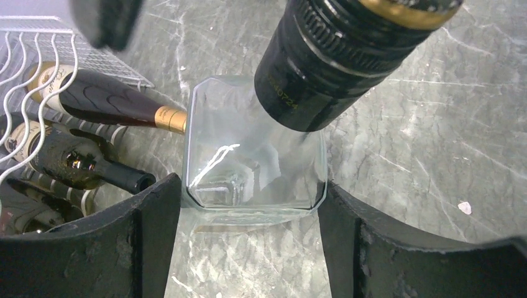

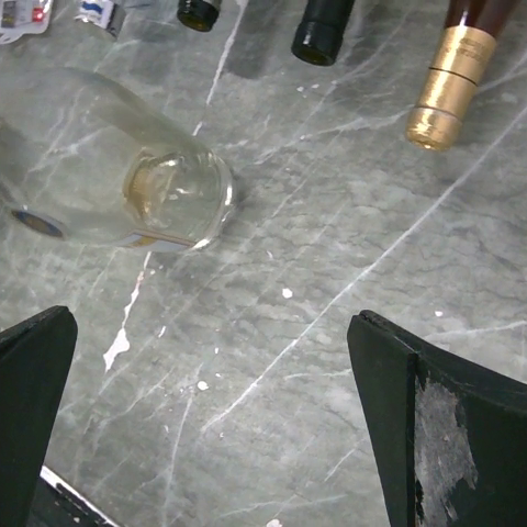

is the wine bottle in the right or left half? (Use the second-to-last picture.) left
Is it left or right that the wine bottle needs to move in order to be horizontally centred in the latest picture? left
